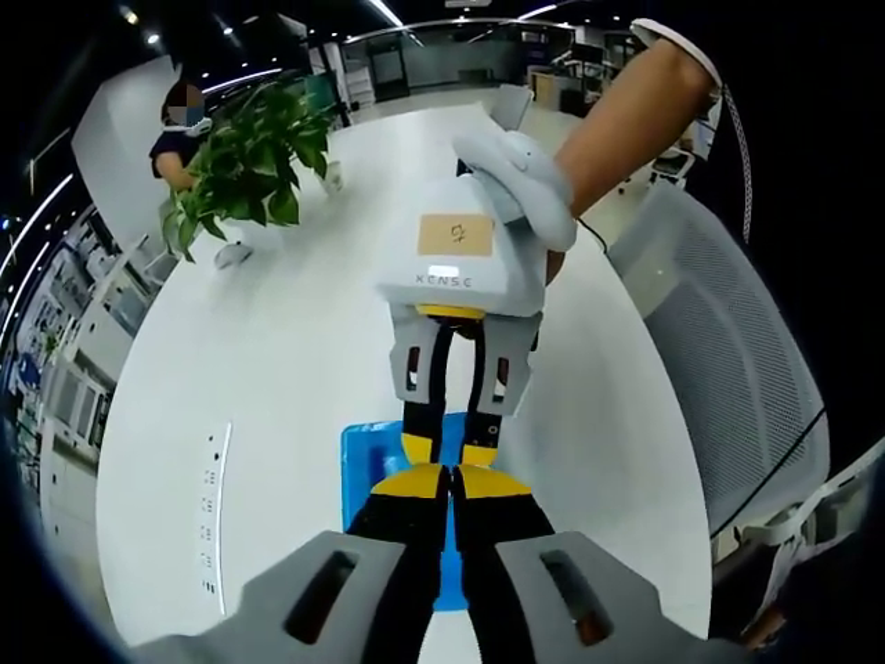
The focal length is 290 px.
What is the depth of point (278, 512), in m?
0.24
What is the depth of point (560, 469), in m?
0.24
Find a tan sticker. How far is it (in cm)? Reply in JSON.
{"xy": [447, 234], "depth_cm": 9.6}
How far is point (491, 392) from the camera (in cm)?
16.4
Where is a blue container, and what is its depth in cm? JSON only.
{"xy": [374, 455], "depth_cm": 27.1}
